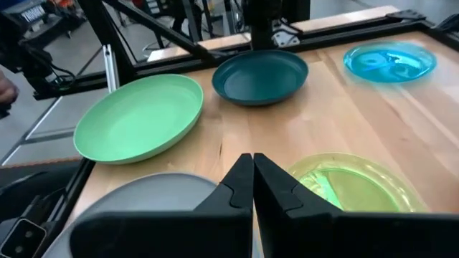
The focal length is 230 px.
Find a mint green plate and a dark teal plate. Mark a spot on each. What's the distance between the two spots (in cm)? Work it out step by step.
Mint green plate: at (140, 119), depth ≈ 48.3 cm
Dark teal plate: at (259, 78), depth ≈ 50.6 cm
Difference across the image ≈ 26.4 cm
Depth difference = 50.6 - 48.3 = 2.3 cm
Total distance = sqrt(difference across the image^2 + depth difference^2) = sqrt(26.4^2 + 2.3^2) = 26.5 cm
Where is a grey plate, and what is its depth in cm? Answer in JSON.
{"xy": [166, 190], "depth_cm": 32.5}
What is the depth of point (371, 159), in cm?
31.8
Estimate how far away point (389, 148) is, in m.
0.326
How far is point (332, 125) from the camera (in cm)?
37.7
